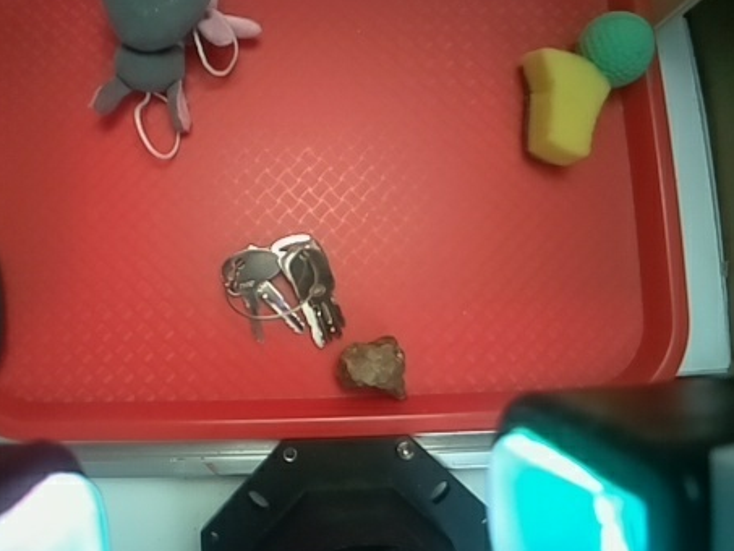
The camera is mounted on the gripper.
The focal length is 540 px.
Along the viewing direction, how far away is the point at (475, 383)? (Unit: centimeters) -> It's about 29.7 cm away.
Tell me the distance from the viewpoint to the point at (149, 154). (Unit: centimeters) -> Close to 28.8 cm.
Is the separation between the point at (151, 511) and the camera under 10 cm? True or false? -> False
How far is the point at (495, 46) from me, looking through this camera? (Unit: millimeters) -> 319 mm from the camera.
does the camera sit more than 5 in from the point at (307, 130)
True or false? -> True
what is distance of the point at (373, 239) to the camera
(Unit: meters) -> Its depth is about 0.299 m.
